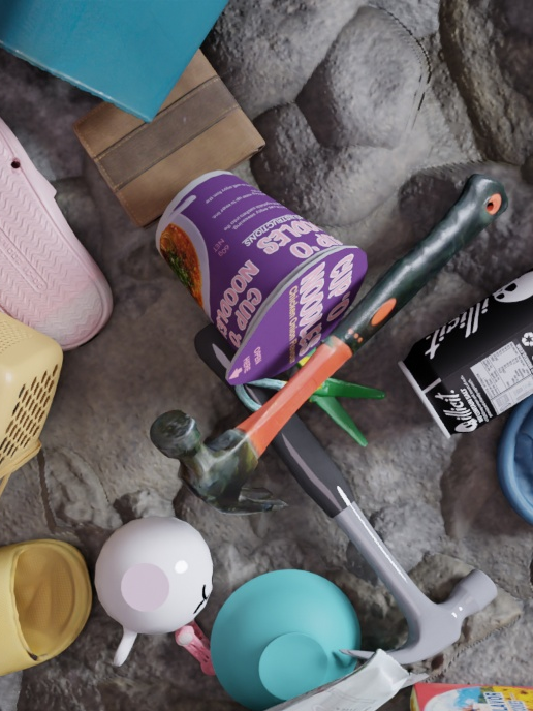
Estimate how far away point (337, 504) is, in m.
0.723
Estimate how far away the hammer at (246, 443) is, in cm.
68.8
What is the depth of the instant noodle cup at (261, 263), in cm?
69.7
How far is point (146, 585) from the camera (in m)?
0.695
